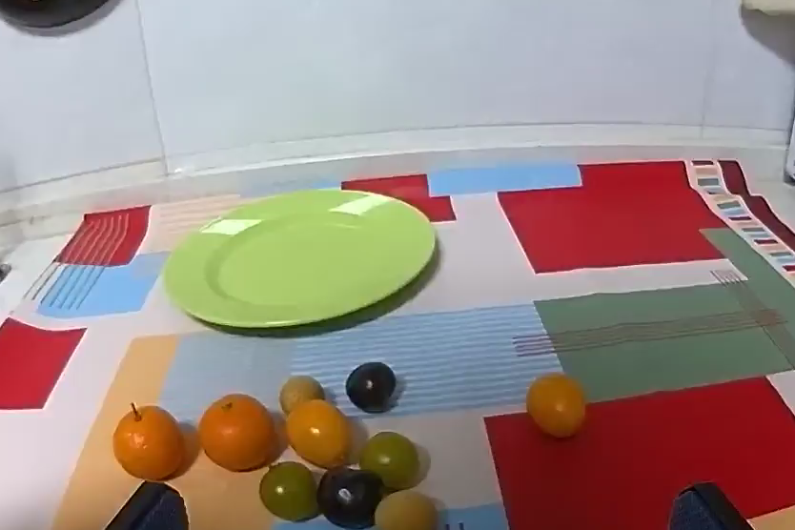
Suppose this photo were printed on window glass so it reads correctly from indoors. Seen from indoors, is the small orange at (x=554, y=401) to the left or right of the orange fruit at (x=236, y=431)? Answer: Right.
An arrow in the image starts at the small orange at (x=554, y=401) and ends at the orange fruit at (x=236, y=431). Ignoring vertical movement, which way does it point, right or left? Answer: Left.
